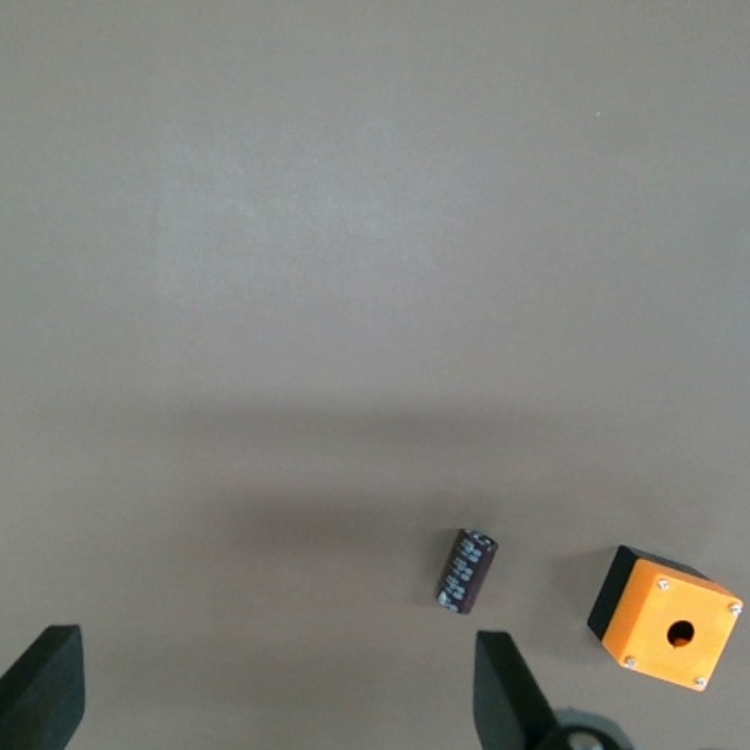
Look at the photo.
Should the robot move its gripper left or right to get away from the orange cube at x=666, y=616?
left
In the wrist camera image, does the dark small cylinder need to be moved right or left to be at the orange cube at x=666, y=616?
right
